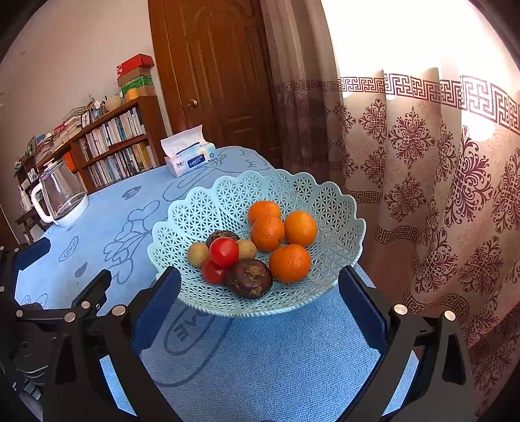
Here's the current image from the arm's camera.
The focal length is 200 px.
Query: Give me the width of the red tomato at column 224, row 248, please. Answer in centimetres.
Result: Around 2.6 centimetres across.
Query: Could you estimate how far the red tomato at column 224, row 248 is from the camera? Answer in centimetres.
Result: Looks like 17.2 centimetres.
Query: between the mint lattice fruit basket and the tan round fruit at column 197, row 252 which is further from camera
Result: That's the mint lattice fruit basket.
